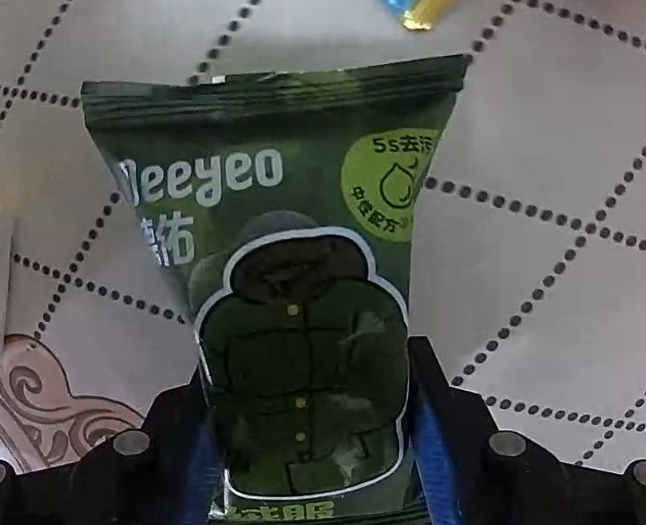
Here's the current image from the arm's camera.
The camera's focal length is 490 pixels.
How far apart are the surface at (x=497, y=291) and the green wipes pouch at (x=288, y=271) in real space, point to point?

0.079 meters

